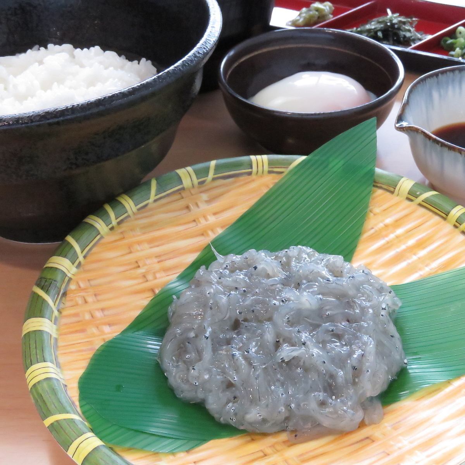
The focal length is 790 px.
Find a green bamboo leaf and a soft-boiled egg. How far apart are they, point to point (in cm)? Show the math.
Green bamboo leaf: pixel (267, 226), depth ≈ 39.8 cm
Soft-boiled egg: pixel (313, 93), depth ≈ 45.1 cm
Gap in the image plane ≈ 8.1 cm
Depth gap = 45.1 - 39.8 = 5.3 cm
Straight-line distance = sqrt(gap in the image plane^2 + depth gap^2) = sqrt(8.1^2 + 5.3^2) = 9.7 cm
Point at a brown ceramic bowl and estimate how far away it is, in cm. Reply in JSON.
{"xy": [299, 58], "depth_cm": 48.8}
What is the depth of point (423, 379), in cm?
33.9
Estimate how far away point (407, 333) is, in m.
0.359
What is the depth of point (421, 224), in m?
0.383
